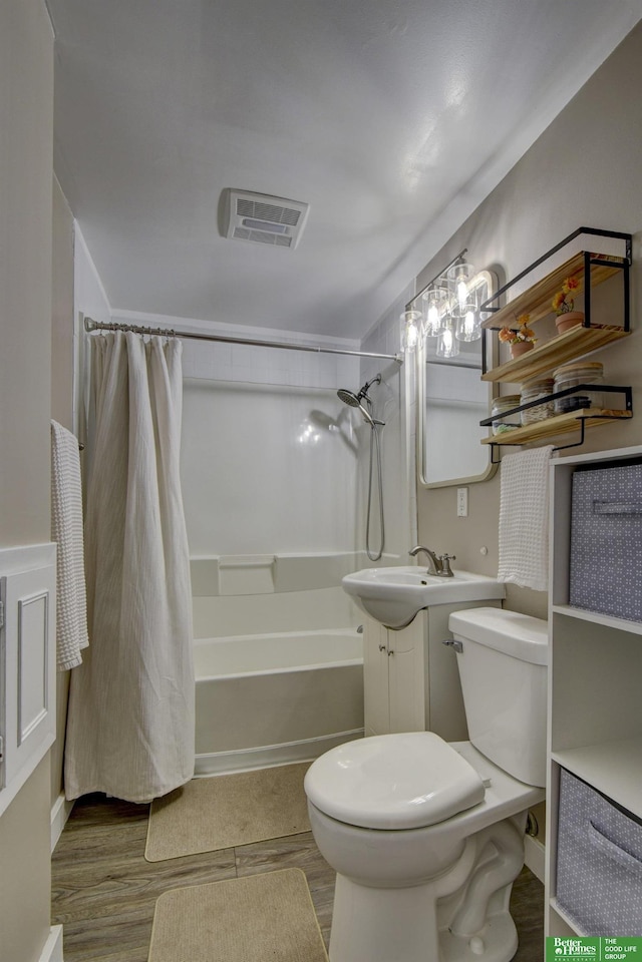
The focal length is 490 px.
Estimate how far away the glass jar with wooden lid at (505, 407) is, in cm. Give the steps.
Endpoints: (506, 395), (505, 432)
Actual size ≈ 12.1 cm
Apparent size = sqrt((506 - 505)^2 + (432 - 395)^2) = 37 px
Distance = focal length * actual size / apparent size = 490 * 12.1 / 37 = 160.2 cm
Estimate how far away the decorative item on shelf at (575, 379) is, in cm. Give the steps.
Endpoints: (578, 361), (578, 409)
Actual size ≈ 12.8 cm
Apparent size = 409 - 361 = 48 px
Distance = focal length * actual size / apparent size = 490 * 12.8 / 48 = 130.7 cm
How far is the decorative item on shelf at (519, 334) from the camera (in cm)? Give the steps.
Endpoints: (498, 337), (529, 317)
Actual size ≈ 11.8 cm
Apparent size = sqrt((529 - 498)^2 + (337 - 317)^2) = 37 px
Distance = focal length * actual size / apparent size = 490 * 11.8 / 37 = 156.3 cm
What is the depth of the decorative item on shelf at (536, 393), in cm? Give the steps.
Endpoints: (536, 379), (536, 423)
Actual size ≈ 13.2 cm
Apparent size = 423 - 379 = 44 px
Distance = focal length * actual size / apparent size = 490 * 13.2 / 44 = 147.0 cm
